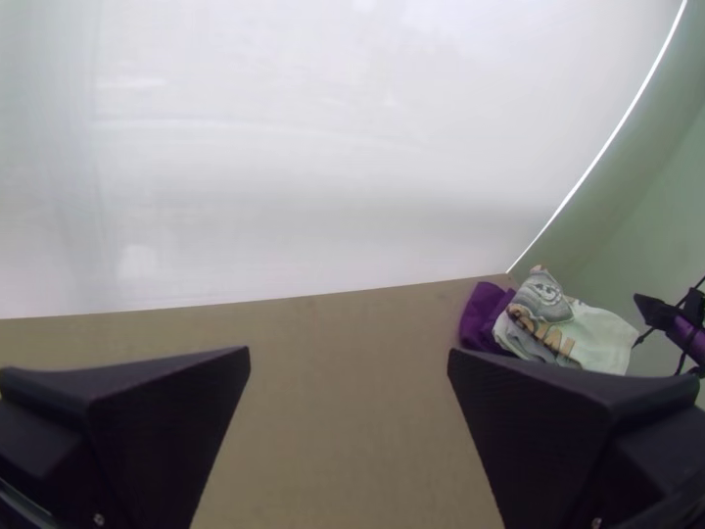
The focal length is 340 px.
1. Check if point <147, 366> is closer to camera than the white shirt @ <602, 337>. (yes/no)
yes
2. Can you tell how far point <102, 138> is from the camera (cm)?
34.4 cm
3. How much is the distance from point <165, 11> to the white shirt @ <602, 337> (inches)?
35.5 in
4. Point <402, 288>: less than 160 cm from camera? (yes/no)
yes
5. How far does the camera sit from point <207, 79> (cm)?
36.1 cm
